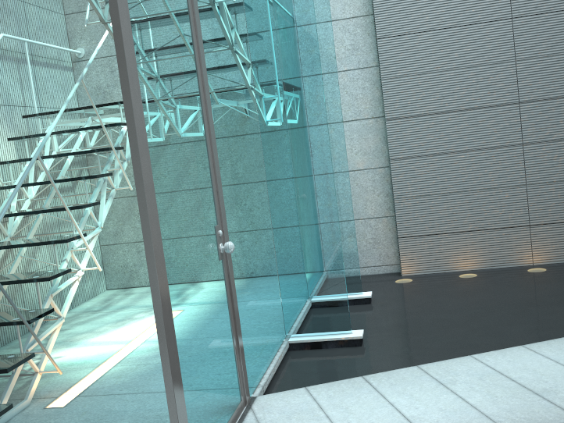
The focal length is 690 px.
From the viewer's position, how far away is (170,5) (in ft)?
8.37

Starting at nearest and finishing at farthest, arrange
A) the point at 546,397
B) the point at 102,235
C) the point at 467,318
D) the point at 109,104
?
1. the point at 546,397
2. the point at 467,318
3. the point at 109,104
4. the point at 102,235

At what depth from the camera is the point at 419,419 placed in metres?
2.64

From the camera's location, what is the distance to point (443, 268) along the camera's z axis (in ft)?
17.9

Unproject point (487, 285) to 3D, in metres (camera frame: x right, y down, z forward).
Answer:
(1.44, 0.52, 4.88)

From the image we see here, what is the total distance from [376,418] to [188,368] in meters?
0.82

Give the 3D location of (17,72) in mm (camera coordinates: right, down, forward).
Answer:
(-1957, -1026, 5104)

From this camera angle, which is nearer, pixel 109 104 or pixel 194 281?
pixel 194 281

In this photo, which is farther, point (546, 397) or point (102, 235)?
point (102, 235)

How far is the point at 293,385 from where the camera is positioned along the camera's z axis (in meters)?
3.34

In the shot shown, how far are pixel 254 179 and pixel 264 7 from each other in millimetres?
957

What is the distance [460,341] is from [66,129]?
3.70m

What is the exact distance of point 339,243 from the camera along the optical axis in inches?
151

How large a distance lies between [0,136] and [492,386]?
366cm

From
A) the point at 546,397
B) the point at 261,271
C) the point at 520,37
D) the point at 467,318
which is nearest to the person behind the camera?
the point at 546,397

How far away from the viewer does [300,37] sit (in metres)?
3.74

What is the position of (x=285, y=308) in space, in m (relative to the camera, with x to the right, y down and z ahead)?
(0.02, 0.55, 3.94)

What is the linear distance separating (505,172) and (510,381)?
2676 millimetres

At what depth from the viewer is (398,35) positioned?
5308mm

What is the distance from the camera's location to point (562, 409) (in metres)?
2.58

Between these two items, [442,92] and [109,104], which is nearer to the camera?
[109,104]

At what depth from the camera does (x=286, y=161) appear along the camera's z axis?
12.6 ft

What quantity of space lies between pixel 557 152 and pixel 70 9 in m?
4.13
